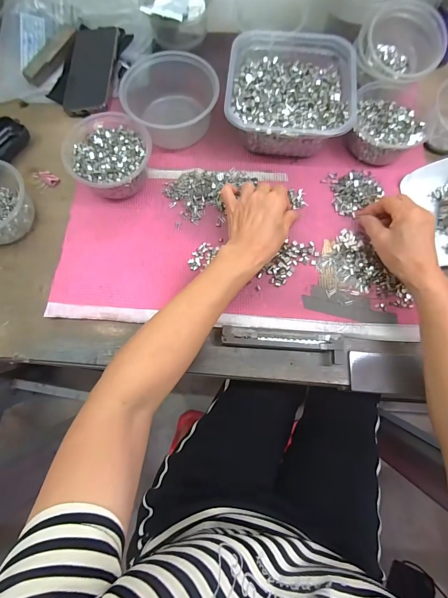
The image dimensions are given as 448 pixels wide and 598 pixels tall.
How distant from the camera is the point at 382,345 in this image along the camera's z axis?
401 millimetres

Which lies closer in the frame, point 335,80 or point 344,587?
point 344,587

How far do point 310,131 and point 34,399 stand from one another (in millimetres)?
1146

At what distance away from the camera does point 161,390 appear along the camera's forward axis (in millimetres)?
318

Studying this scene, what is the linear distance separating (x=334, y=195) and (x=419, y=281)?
179 millimetres

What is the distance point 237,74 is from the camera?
1.428 ft

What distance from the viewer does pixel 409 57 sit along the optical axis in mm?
468

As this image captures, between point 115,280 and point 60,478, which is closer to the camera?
point 60,478

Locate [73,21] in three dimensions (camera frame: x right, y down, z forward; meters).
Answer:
(-0.260, -0.480, 0.534)

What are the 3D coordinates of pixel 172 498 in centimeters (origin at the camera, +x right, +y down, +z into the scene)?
(-8.0, 30.5, 47.3)

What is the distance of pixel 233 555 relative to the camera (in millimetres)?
260

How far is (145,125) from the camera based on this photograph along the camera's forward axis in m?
0.41

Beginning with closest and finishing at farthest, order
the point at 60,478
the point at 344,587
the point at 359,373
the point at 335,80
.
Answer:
the point at 60,478 < the point at 344,587 < the point at 359,373 < the point at 335,80

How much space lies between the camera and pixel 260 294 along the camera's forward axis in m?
0.41

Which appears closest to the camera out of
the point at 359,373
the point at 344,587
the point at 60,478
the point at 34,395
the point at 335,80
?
the point at 60,478

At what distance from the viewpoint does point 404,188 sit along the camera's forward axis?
454 millimetres

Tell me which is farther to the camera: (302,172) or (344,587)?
(302,172)

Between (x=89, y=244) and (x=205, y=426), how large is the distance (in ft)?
1.17

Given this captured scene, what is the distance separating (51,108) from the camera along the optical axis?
1.684ft

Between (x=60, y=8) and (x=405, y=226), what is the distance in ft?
2.18

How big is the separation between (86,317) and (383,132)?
49.8cm

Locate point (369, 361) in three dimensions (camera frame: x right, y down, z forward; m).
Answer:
(0.185, 0.079, 0.393)

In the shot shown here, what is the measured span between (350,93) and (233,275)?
30.2 centimetres
